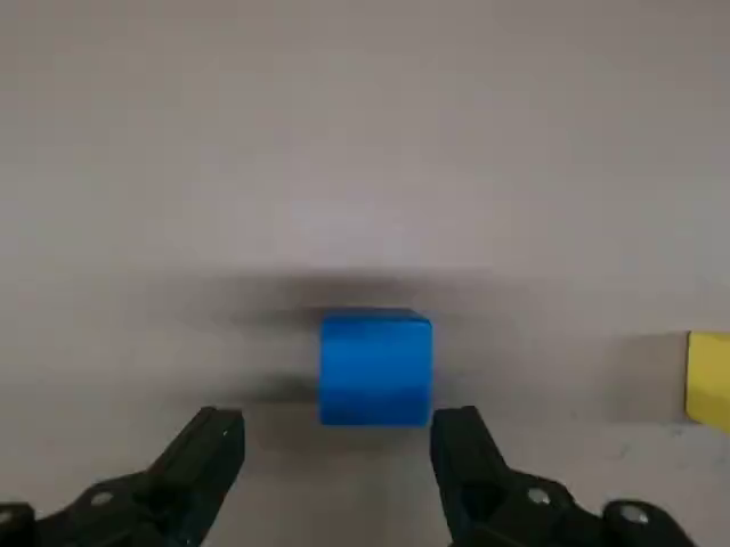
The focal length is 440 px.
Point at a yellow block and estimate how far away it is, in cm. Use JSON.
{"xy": [708, 378], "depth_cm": 23.9}
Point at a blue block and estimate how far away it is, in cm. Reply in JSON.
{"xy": [374, 367], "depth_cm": 19.0}
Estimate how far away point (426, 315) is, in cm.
24.4
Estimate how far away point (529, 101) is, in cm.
24.3
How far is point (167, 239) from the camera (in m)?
0.234
